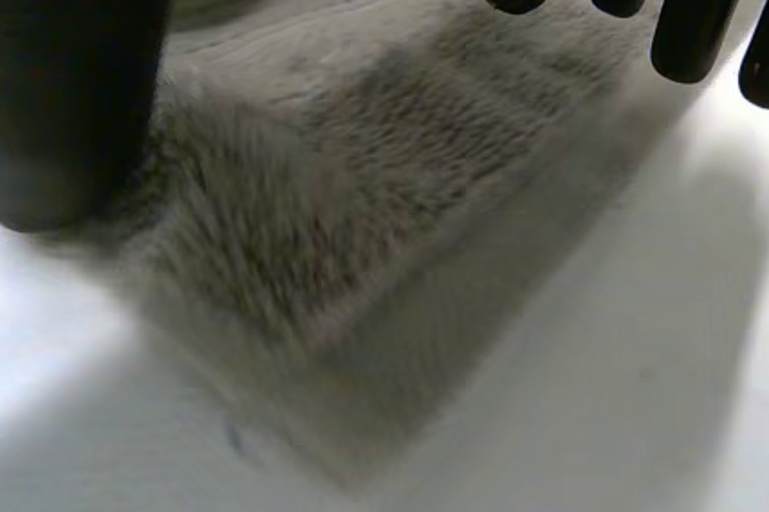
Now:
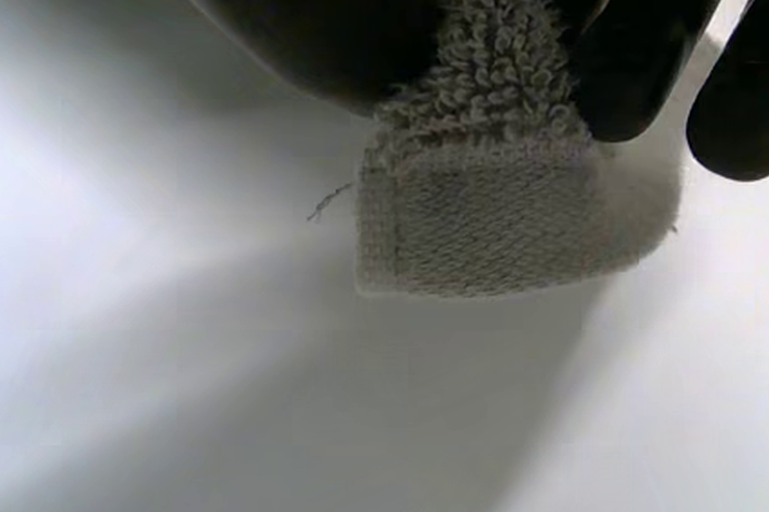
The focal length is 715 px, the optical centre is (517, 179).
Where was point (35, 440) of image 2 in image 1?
out of view
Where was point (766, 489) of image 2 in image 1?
out of view
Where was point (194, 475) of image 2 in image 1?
out of view
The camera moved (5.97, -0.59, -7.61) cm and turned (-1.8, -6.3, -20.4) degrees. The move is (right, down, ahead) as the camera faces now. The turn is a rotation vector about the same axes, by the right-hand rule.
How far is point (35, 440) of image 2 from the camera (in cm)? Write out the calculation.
Same point in image 1: out of view, so can't triangulate
Estimated depth ≈ 14.1 cm
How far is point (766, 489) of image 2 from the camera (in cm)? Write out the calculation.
Same point in image 1: out of view, so can't triangulate
Estimated depth ≈ 23.0 cm
